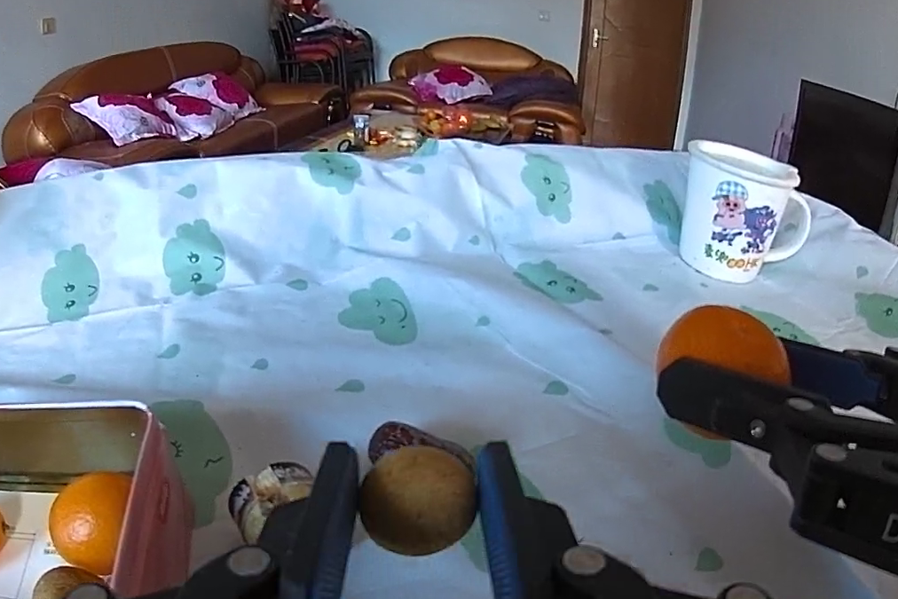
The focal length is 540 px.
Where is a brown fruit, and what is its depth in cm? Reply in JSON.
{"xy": [420, 493], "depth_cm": 11.2}
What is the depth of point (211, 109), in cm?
254.1
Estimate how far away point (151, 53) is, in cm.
258.9
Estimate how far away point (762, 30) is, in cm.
242.8
